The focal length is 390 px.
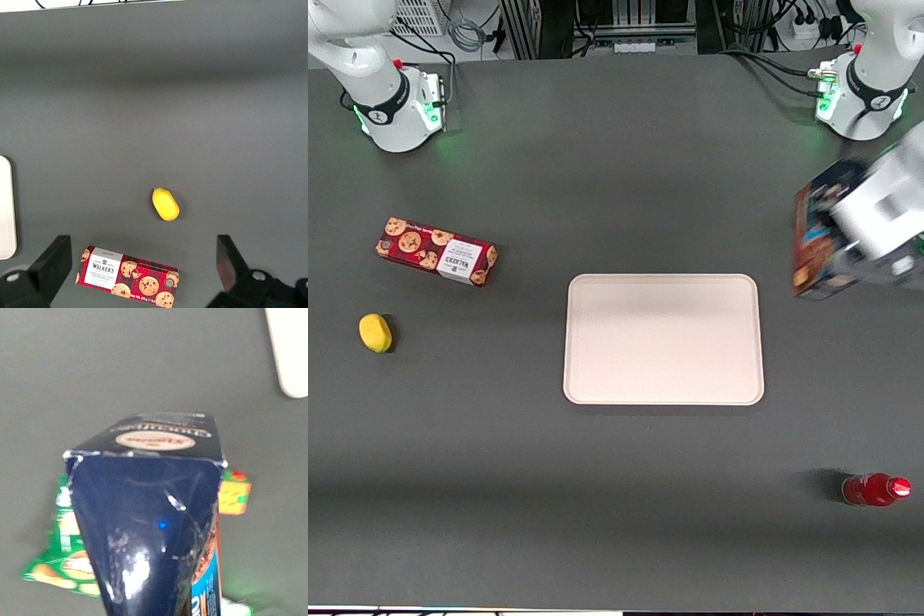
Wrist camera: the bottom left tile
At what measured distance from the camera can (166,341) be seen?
461 millimetres

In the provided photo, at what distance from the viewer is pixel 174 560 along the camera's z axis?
101mm

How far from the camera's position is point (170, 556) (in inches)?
3.95

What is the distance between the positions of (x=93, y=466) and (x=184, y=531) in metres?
0.028

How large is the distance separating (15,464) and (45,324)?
17.7 cm

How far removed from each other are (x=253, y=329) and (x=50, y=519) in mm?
362

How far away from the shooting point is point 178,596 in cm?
10.4

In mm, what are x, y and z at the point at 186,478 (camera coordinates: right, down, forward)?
(8, 4, 100)

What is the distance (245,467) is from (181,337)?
20.1 cm

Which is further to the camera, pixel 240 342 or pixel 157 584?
pixel 240 342

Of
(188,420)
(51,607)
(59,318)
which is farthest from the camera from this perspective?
(51,607)

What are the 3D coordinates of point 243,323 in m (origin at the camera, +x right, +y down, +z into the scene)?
(0.107, -0.166, 0.462)

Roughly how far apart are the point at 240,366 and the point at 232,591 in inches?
14.34

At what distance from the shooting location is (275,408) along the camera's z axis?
0.514m

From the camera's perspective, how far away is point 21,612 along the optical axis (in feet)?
1.976

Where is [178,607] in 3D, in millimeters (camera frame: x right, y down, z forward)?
(7, 40, 105)

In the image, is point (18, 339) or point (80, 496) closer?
point (80, 496)

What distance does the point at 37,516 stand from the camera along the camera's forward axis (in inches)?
21.26

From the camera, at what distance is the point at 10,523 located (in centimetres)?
54.2

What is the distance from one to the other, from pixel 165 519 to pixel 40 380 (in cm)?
40.6

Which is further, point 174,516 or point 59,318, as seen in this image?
point 59,318

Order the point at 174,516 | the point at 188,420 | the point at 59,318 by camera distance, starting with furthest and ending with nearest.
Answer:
the point at 59,318, the point at 188,420, the point at 174,516

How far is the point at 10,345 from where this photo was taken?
44.8cm
